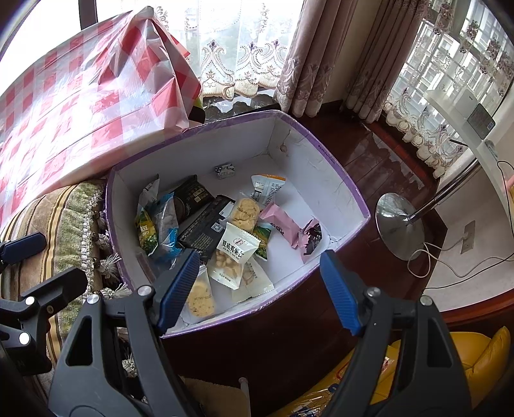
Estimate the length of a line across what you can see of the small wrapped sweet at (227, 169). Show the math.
Real span ≈ 3.8 cm
Edge pixels: (215, 173), (234, 168)
Span in the image = √((234 - 215)² + (173 - 168)²) = 20 px
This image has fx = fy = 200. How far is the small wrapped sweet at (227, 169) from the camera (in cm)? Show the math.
Distance = focal length · real span / span in the image = 200 · 3.8 / 20 = 38.0 cm
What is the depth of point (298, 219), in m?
0.355
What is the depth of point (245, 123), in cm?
31.8
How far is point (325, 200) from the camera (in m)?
0.327
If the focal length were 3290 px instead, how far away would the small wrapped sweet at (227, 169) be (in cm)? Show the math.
Distance = focal length · real span / span in the image = 3290 · 3.8 / 20 = 625.1 cm
